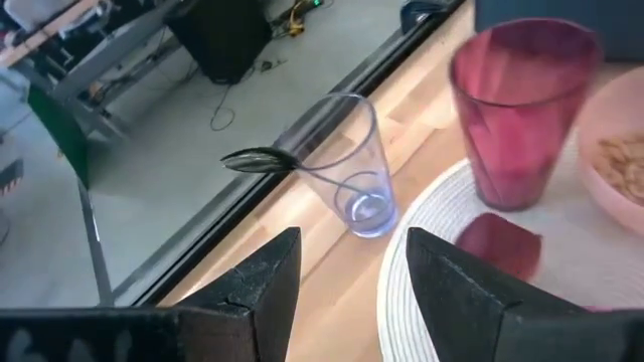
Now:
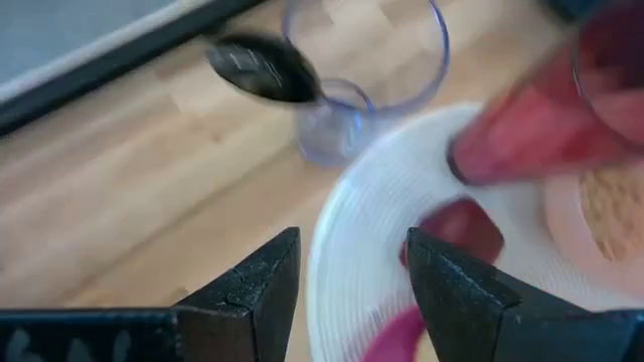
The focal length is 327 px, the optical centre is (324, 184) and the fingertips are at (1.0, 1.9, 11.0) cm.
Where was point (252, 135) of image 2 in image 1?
[318, 233]
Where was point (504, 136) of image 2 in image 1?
[487, 159]
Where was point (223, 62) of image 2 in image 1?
[234, 162]
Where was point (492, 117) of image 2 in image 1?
[476, 153]
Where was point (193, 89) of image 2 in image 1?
[276, 217]
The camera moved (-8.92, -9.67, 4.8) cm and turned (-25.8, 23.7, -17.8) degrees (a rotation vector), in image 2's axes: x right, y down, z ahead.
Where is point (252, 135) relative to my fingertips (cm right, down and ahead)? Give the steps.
Same point in image 1: (318, 233)
Lens distortion: small
Without the rotation = (318, 233) rotated by (25.8, -23.7, 17.8) degrees = (178, 51)
Disparity in y = 51 − 135 = -84 px
Pixels from centre = 51 − 184 = -133 px
Depth = (focal length × move down − pixels from centre × move ahead) / disparity = (327 × (-9.67) − (-133) × 4.8) / (-84) = (-3162.09 − (-638.4)) / (-84) = -2523.69 / (-84) = 30.0 cm
Right of the camera = (x − centre x) × depth / focal length = (252 − 324) × 30.0 / 327 = -6.6 cm
Down from the camera = (y − centre y) × depth / focal length = (135 − 184) × 30.0 / 327 = -4.5 cm
From the fingertips = (right, down, depth) − fingertips = (-6.6, -4.5, 30.0) − (1.0, 1.9, 11.0) = (-7.6, -6.4, 19.0) cm
Between the fingers? no
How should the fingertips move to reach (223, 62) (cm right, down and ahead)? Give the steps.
Same point in image 1: (234, 162)
Lens distortion: small
Without the rotation = (234, 162) rotated by (25.8, -23.7, 17.8) degrees = (67, -103)
Disparity in y = -103 − 62 = -165 px
Pixels from centre = -103 − 184 = -287 px
Depth = (focal length × move down − pixels from centre × move ahead) / disparity = (327 × (-9.67) − (-287) × 4.8) / (-165) = (-3162.09 − (-1377.6)) / (-165) = -1784.49 / (-165) = 10.8 cm
Right of the camera = (x − centre x) × depth / focal length = (223 − 324) × 10.8 / 327 = -3.3 cm
Down from the camera = (y − centre y) × depth / focal length = (62 − 184) × 10.8 / 327 = -4.0 cm
From the fingertips = (right, down, depth) − fingertips = (-3.3, -4.0, 10.8) − (1.0, 1.9, 11.0) = (-4.3, -5.9, -0.2) cm
Between the fingers? no
